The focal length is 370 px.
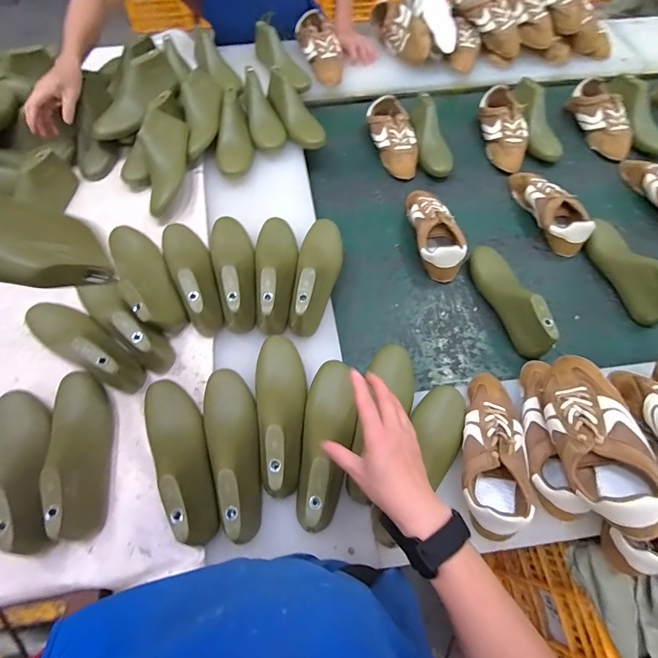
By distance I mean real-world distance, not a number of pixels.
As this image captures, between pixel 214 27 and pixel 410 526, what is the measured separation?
4.293 feet

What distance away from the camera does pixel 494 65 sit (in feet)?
3.55

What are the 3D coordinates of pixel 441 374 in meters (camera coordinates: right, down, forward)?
(0.207, 0.085, 0.697)

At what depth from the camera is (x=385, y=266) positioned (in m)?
0.79

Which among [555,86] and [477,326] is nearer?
[477,326]

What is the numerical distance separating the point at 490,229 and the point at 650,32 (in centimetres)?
96.4

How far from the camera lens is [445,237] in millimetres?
792

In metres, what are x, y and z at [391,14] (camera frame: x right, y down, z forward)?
(0.168, -0.854, 1.029)

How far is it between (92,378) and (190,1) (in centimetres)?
101.3

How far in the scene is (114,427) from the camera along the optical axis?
1.889 feet

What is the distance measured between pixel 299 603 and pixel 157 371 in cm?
47.9

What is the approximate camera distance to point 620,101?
97.5 cm

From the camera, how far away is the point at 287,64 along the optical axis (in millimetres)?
969

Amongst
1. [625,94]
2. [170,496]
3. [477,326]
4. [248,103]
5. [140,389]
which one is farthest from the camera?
[625,94]

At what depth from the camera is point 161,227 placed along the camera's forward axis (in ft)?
2.45

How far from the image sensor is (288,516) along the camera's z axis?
1.745ft

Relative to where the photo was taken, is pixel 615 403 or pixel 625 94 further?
pixel 625 94

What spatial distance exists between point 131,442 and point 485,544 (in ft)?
1.79

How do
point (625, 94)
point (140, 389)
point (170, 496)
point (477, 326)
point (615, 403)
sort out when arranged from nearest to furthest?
point (170, 496) < point (615, 403) < point (140, 389) < point (477, 326) < point (625, 94)

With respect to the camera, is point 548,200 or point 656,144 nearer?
point 548,200

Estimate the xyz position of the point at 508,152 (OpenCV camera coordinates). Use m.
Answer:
(0.431, -0.425, 0.925)

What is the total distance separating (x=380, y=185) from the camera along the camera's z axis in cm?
91.2

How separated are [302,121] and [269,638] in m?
0.93
